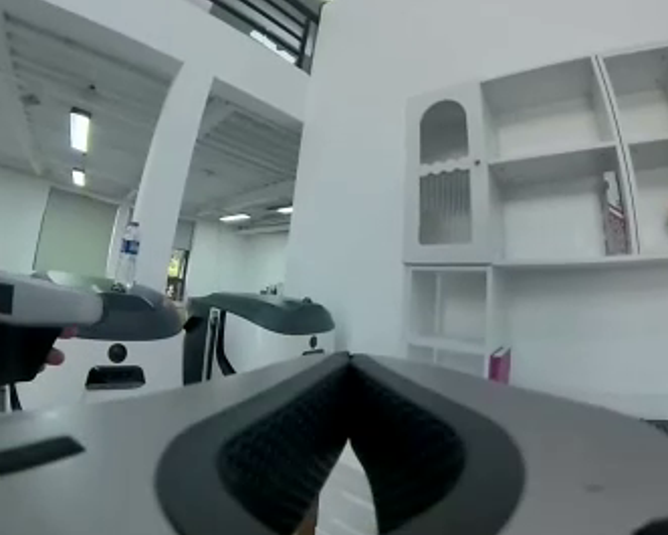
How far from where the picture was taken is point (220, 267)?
756.2 cm

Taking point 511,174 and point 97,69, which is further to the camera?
point 97,69

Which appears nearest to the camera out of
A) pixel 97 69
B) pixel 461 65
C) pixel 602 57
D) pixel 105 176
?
pixel 602 57

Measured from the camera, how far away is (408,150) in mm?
1092

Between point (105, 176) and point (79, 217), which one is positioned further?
point (79, 217)

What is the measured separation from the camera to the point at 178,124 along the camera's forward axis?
5.386 feet

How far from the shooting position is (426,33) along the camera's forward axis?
146.6cm

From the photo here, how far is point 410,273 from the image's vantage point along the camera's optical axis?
106.8cm

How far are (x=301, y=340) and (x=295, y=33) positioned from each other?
2805 mm

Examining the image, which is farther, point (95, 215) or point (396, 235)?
point (95, 215)

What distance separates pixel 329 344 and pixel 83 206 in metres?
7.29

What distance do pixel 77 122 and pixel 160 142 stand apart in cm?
175.9

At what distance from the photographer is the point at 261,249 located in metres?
6.81

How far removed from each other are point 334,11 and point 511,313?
297.3 cm

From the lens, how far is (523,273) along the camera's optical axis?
1062 mm

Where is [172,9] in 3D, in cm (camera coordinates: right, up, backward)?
(-113.1, 165.4, -142.6)

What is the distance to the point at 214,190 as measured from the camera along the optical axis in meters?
5.46

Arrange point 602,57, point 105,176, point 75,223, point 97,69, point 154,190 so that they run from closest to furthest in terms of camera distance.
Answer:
point 602,57
point 154,190
point 97,69
point 105,176
point 75,223

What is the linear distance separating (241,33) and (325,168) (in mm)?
1261

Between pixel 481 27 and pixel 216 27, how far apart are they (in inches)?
70.96

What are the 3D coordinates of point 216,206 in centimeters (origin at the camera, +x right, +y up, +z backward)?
(-259.7, 126.4, -638.2)

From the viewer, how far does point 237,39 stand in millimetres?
1788

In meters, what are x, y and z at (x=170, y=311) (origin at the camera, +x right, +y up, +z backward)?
(-0.552, -0.167, -0.990)
